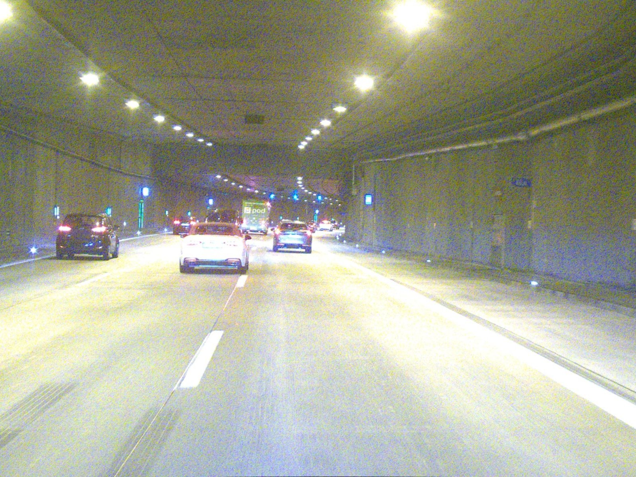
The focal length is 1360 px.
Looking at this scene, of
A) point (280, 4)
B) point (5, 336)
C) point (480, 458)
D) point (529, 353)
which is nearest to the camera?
point (480, 458)

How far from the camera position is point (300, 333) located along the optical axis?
18.5 m

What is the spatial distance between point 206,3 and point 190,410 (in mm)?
12564

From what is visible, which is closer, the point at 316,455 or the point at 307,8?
the point at 316,455

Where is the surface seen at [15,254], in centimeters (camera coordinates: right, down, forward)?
(-991, 53, 4466)

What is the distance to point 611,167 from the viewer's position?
1101 inches

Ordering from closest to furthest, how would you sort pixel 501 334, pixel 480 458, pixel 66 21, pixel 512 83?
pixel 480 458
pixel 501 334
pixel 66 21
pixel 512 83

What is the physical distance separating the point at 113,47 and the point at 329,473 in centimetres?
2153

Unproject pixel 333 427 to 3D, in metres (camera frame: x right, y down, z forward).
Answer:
(0.12, 1.41, 10.24)

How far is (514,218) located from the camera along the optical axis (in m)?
39.5

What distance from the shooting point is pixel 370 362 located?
14752 mm

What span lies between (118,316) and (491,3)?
306 inches

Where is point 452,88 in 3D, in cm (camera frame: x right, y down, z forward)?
(346, -380, 3486)

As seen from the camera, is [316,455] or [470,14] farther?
[470,14]

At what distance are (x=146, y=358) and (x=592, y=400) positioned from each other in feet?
17.6

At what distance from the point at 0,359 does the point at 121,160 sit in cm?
6491

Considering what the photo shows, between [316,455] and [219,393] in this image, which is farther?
[219,393]

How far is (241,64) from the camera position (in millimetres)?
30886

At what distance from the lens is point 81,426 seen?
10182 mm

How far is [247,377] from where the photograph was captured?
1329 centimetres

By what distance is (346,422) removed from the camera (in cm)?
1033

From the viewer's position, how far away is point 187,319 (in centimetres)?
2058

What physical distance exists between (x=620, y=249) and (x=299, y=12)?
28.2 feet
